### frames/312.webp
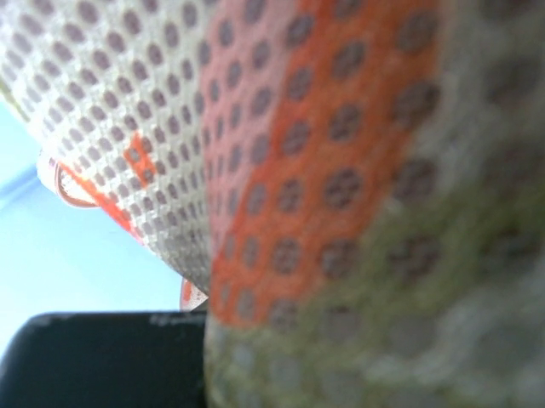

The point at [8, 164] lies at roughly 64.9 cm from the camera.
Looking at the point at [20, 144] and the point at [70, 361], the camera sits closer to the point at [70, 361].
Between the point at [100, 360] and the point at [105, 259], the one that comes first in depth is the point at [100, 360].
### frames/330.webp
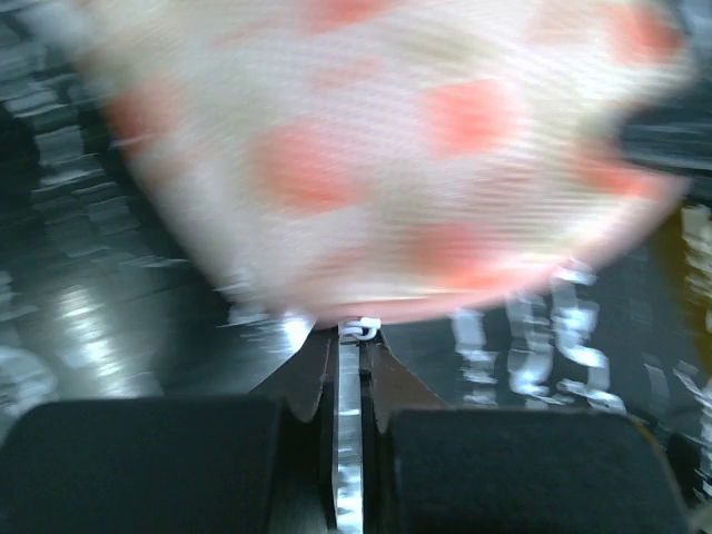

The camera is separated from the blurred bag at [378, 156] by 14.2 cm.
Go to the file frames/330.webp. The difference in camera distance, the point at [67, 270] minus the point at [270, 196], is 2.3 cm.
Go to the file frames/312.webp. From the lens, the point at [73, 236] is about 74.1 cm away.
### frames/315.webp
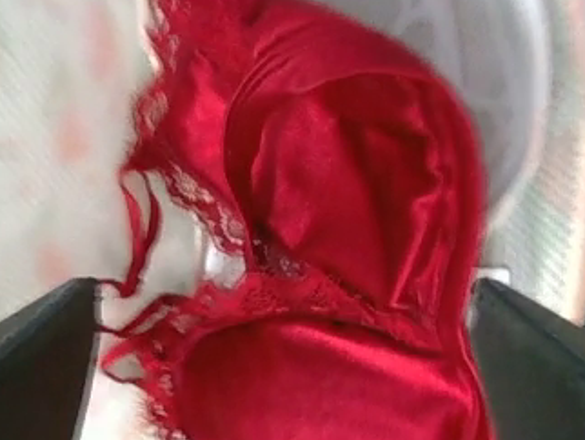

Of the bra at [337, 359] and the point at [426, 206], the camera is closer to the point at [426, 206].
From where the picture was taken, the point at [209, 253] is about 31.1 cm away.
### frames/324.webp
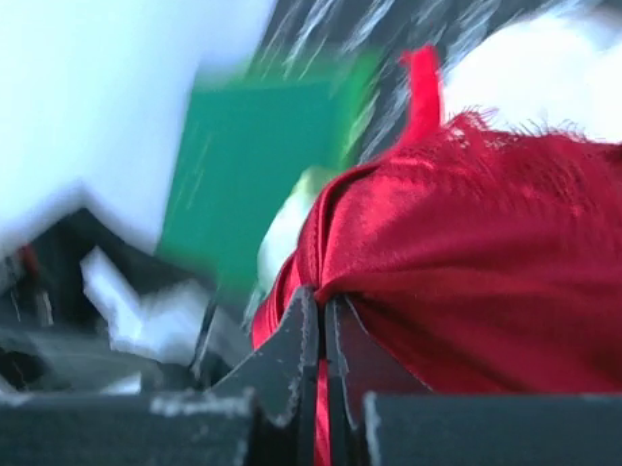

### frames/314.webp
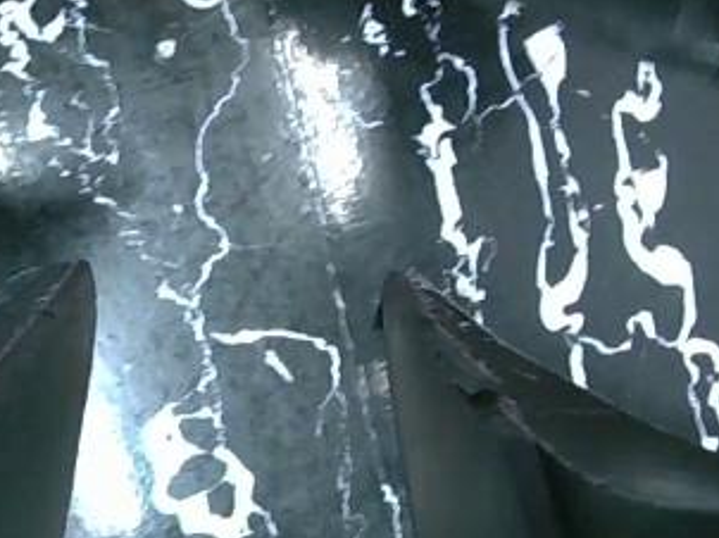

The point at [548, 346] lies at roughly 30.1 cm from the camera.
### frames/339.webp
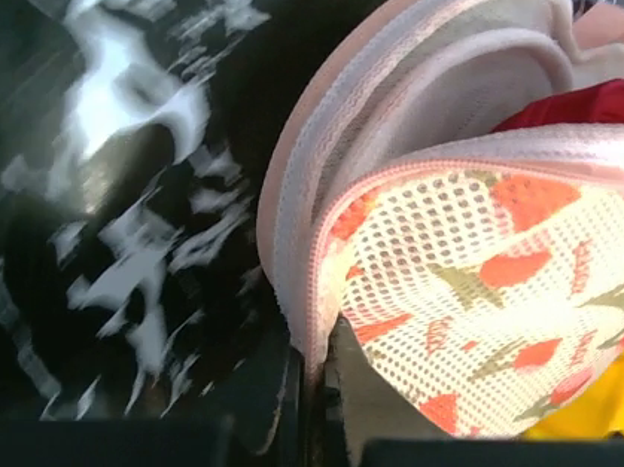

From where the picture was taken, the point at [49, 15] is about 8.8 cm away.
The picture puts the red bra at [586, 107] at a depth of 14.5 cm.
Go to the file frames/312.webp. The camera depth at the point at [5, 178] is 68.5 cm.
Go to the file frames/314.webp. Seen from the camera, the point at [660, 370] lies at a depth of 32.9 cm.
